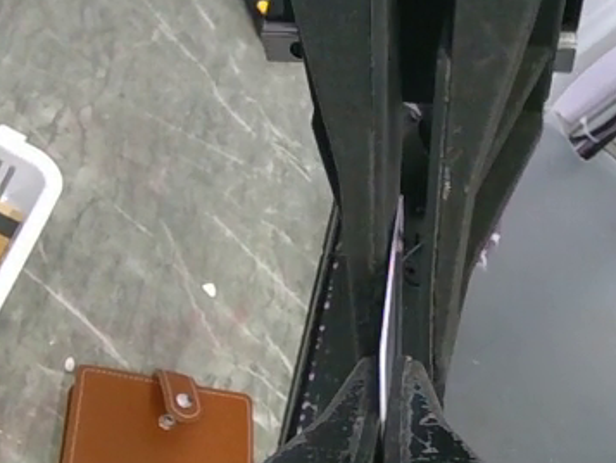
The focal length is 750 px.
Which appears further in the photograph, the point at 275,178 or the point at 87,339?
the point at 275,178

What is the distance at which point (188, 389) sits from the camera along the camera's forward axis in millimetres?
437

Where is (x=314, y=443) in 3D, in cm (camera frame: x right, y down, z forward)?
(0.1, 2.7, 9.6)

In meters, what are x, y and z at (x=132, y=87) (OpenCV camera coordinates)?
(-0.122, -0.101, 0.565)

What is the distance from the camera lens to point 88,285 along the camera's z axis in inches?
18.34

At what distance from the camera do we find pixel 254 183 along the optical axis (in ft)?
1.899

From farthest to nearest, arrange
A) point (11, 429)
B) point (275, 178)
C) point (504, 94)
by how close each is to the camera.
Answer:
point (275, 178), point (11, 429), point (504, 94)

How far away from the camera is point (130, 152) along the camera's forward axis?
0.533 m

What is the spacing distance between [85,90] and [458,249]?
45.0 centimetres

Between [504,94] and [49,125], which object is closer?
[504,94]

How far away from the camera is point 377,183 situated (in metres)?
0.138

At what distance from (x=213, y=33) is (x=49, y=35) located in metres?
0.137

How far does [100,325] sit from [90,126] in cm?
14.4

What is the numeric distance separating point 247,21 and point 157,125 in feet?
0.544

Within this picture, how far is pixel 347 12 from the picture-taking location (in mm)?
134

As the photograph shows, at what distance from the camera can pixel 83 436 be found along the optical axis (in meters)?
0.404

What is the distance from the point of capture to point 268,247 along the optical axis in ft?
1.822

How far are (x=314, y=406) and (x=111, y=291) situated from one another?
15.0cm

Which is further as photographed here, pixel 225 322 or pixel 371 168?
pixel 225 322

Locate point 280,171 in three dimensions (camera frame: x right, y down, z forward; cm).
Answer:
(-1.9, -4.6, 60.1)

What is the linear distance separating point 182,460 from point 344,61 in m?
0.338

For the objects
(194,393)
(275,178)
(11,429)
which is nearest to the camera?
(11,429)

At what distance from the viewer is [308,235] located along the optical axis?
582 millimetres
